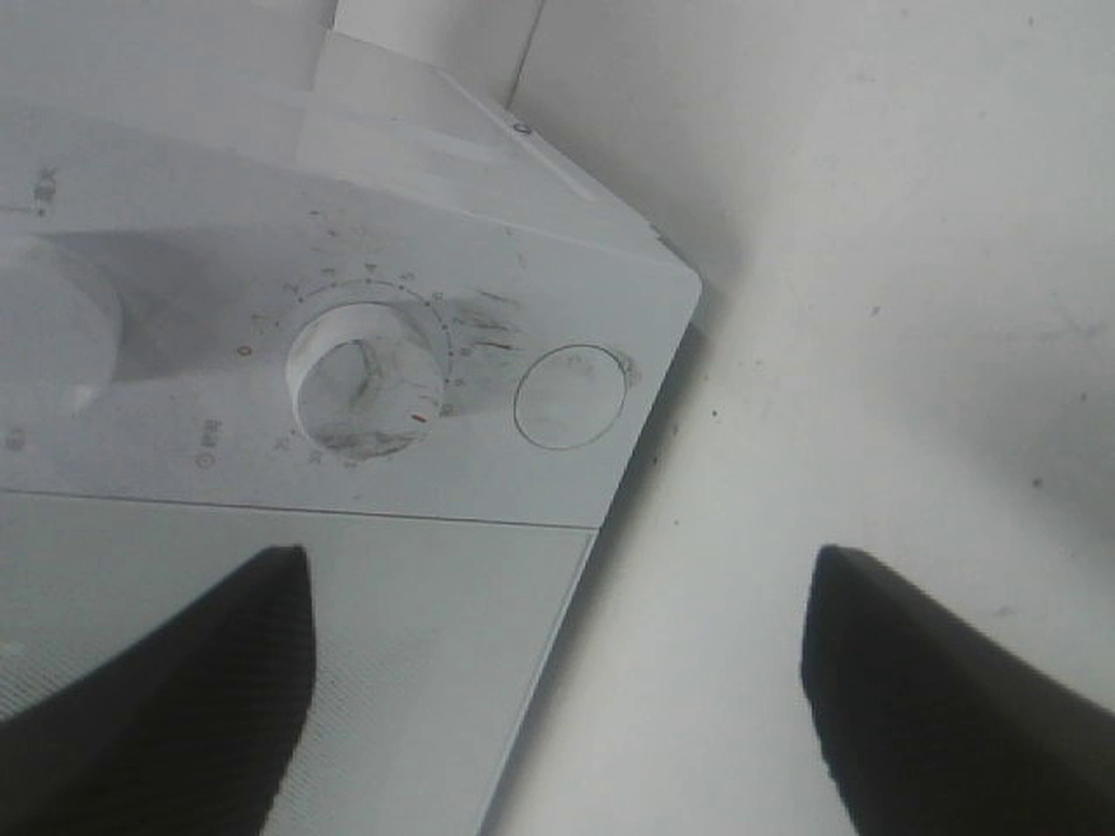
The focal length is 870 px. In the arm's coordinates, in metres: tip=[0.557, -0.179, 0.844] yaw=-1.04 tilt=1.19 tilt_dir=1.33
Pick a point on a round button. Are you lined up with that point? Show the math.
Round button: at (570, 396)
Spot straight below the gripper: (1028, 634)
Error right in the image ≈ -0.100 m
Error up in the image ≈ 0.071 m
Image right, in the arm's axes = (cos(yaw), sin(yaw)) = (cos(-1.04), sin(-1.04)) = (0.506, -0.862)
Image up, in the arm's axes = (-sin(yaw), cos(yaw)) = (0.862, 0.506)
Move = error right × image right + error up × image up = -0.100 × (0.506, -0.862) + 0.071 × (0.862, 0.506) = (0.011, 0.122) m
New position = tip + move = (0.557, -0.179) + (0.011, 0.122) = (0.568, -0.057) m
Length of the move = √(0.011² + 0.122²) = 0.122 m
Lined up (within 0.02 m)? 0.122 ≥ 0.02, so no
